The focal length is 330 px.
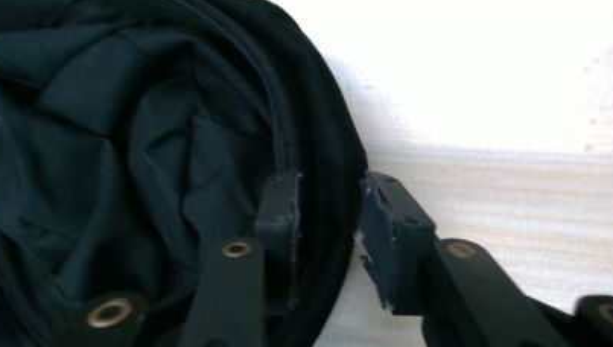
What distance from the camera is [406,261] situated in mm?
76

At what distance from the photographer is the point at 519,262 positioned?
0.491 feet

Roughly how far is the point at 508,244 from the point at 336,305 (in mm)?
86

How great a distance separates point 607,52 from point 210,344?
19.3cm

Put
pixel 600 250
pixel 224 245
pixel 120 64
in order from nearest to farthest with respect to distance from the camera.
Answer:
pixel 224 245, pixel 600 250, pixel 120 64

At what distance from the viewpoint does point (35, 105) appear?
0.562ft

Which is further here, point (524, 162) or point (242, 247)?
point (524, 162)

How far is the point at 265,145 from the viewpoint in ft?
0.553

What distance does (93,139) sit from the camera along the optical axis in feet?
0.569

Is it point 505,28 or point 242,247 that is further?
point 505,28

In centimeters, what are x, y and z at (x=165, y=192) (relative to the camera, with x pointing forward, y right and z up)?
(17.4, -7.5, -1.0)

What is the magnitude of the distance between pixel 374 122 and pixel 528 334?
0.431ft

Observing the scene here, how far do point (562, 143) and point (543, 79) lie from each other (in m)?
0.030

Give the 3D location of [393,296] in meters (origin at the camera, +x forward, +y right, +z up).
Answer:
(0.079, 0.021, -0.029)

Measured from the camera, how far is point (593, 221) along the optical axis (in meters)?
0.144

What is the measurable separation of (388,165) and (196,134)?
0.100 metres

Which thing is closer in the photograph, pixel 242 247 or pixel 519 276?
pixel 242 247

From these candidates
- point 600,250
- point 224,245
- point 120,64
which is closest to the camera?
point 224,245

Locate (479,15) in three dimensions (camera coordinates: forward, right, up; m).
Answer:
(0.162, 0.084, 0.077)

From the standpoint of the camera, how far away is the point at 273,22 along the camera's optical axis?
5.48 inches

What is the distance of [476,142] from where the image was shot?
0.158m

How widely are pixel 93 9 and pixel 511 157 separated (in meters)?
0.221

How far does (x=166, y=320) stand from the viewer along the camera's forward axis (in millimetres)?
62
